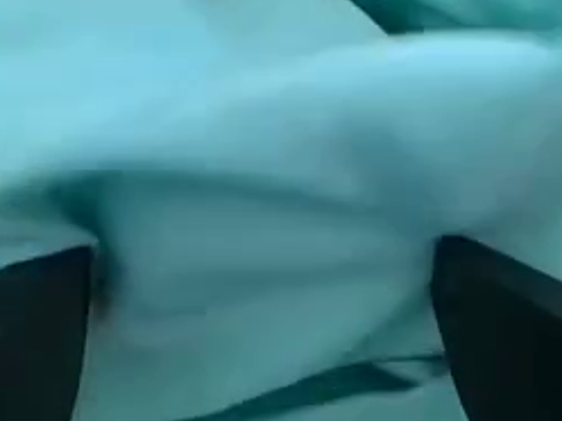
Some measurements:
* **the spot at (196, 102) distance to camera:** 3.2in
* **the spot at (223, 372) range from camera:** 4.0in
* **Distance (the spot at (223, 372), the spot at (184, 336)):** 0.3in
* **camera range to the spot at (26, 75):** 3.4in
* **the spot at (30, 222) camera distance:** 3.3in
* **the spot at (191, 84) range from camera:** 3.4in
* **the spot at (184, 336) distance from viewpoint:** 3.9in
